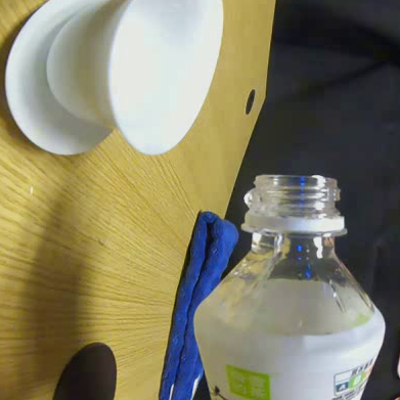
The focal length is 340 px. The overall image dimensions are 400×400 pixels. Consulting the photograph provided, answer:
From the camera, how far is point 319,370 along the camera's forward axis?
0.060 meters

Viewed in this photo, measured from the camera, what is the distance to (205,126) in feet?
1.215

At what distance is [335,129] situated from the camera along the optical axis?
0.656 metres

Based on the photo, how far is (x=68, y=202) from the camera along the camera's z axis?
0.510 ft

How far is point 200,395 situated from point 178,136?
1.592 ft

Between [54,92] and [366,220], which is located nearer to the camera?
[54,92]

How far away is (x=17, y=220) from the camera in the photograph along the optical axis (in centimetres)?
11.9

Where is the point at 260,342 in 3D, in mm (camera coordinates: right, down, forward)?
(13, 35, 65)

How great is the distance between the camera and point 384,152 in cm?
61.0

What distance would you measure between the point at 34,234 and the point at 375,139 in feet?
2.258

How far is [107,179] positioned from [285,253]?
0.139m

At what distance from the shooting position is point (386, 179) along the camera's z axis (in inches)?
22.64

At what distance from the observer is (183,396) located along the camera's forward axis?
362 millimetres

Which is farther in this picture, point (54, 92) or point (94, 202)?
point (94, 202)

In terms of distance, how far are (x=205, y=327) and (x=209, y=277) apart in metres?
0.359

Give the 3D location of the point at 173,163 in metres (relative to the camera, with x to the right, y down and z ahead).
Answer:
(-0.025, -0.039, 0.302)

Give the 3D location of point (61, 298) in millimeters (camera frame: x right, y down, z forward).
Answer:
(-75, 52, 154)

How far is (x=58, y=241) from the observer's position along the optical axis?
5.92 inches

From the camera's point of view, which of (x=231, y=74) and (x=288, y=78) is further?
(x=288, y=78)

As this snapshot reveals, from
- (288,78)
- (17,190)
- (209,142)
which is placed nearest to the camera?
(17,190)

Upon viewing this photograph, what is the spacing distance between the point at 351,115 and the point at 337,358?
73.3 centimetres

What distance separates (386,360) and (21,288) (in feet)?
1.683

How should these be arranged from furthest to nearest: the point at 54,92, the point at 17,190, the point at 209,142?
1. the point at 209,142
2. the point at 17,190
3. the point at 54,92
